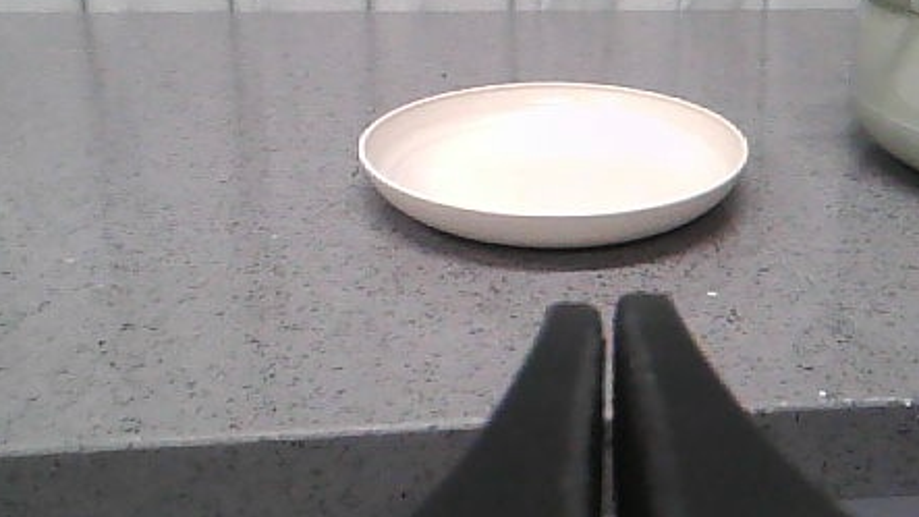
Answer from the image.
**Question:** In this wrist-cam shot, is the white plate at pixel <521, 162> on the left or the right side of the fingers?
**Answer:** left

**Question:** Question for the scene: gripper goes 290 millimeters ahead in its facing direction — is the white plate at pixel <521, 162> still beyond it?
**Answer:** yes

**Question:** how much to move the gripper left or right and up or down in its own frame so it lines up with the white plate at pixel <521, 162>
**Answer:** 36 millimeters left, 159 millimeters down

